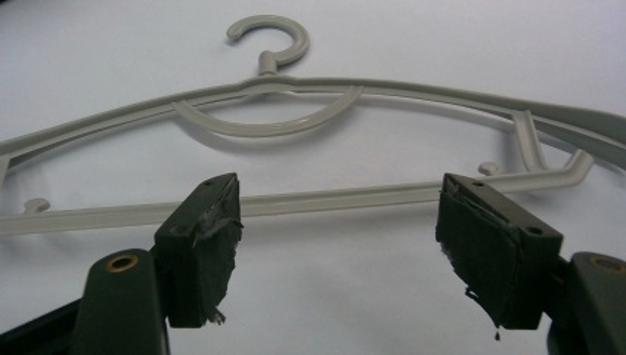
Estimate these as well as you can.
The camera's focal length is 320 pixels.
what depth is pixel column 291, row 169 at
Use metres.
0.192 m

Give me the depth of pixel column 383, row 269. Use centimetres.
16.2 cm

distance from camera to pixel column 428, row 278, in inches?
6.3 in

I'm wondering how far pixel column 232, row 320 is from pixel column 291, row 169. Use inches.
3.4 in

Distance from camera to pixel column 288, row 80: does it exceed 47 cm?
No

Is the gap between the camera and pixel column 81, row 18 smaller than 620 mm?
Yes

